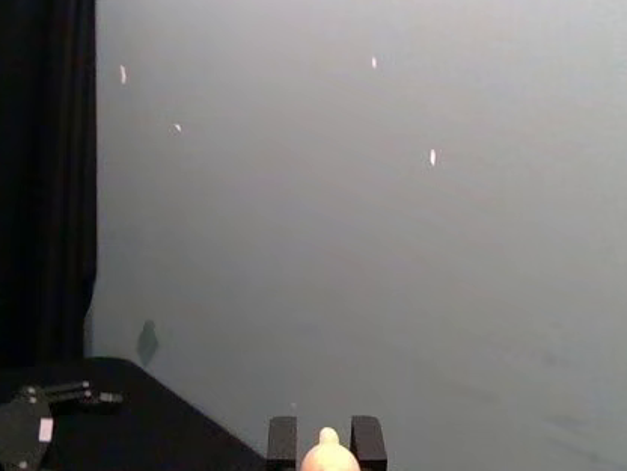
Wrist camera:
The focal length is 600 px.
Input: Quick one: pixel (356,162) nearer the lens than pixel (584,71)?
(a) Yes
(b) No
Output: b
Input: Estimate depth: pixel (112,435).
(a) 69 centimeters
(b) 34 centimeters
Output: a
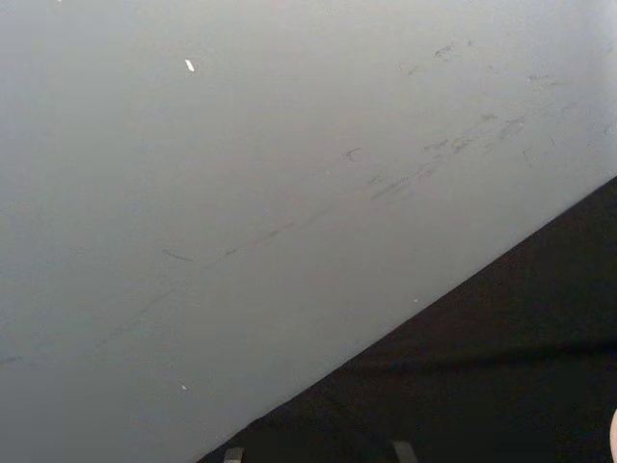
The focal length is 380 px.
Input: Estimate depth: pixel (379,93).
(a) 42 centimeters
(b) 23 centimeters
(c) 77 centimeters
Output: a
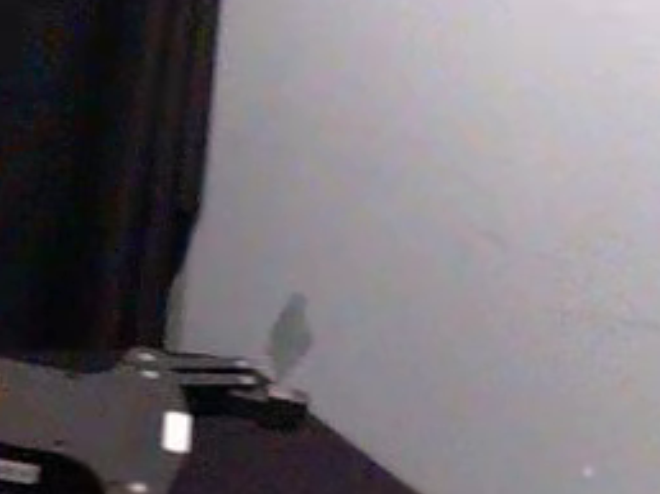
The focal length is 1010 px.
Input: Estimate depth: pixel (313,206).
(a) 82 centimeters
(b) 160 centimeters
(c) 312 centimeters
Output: a
